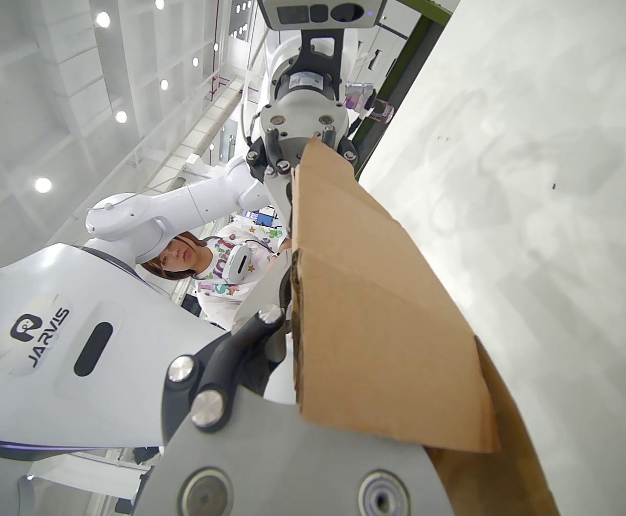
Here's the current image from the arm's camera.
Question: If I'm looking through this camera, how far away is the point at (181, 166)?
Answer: It's about 493.2 cm away.

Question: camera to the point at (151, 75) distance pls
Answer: It's roughly 407.8 cm from the lens.

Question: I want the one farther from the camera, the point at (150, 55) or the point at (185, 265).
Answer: The more distant is the point at (150, 55).

